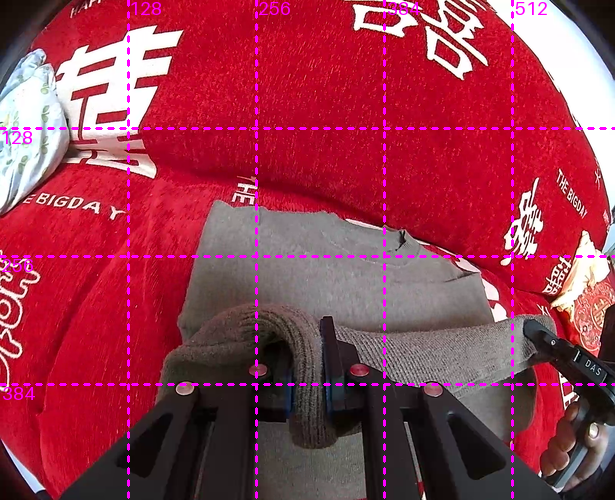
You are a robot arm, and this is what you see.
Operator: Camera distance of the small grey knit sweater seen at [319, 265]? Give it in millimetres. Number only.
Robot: 264
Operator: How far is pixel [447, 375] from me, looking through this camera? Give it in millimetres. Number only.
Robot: 127
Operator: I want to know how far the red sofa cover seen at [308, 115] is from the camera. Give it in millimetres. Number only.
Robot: 252
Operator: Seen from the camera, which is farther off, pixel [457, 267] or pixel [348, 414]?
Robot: pixel [457, 267]
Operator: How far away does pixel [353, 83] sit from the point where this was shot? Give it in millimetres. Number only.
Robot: 233
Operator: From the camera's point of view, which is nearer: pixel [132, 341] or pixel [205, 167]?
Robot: pixel [132, 341]
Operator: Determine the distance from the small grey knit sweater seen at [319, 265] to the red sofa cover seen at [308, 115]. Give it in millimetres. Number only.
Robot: 185
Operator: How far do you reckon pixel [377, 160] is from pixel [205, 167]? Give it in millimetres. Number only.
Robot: 246
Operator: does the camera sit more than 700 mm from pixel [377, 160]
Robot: no
